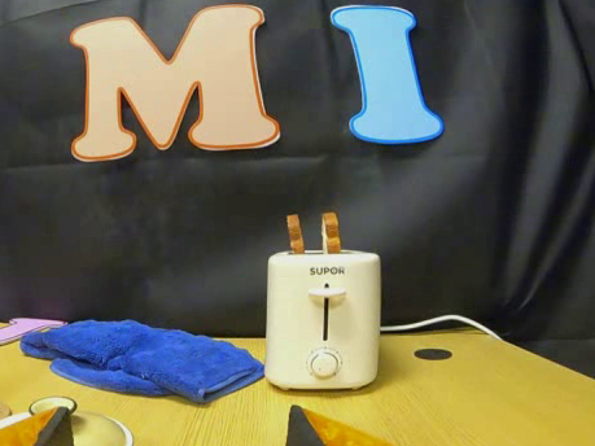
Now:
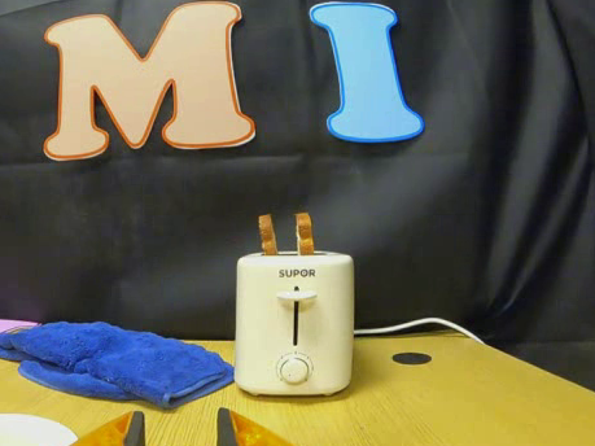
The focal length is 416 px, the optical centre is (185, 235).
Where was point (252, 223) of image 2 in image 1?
[279, 223]
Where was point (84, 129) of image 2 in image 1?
[112, 130]
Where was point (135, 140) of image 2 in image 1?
[162, 141]
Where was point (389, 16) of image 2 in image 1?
[408, 18]
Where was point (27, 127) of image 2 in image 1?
[54, 129]
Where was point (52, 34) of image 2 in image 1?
[77, 36]
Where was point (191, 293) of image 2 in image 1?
[217, 292]
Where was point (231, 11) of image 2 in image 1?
[253, 14]
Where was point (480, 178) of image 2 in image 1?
[498, 178]
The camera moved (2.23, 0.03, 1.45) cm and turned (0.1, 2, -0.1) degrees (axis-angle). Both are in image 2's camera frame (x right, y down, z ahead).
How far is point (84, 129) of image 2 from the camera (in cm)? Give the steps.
Same point in image 1: (112, 130)
Lens distortion: too large to triangulate
Depth ≈ 74.7 cm
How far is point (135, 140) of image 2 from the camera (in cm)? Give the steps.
Same point in image 1: (162, 141)
Lens distortion: too large to triangulate
Depth ≈ 73.5 cm
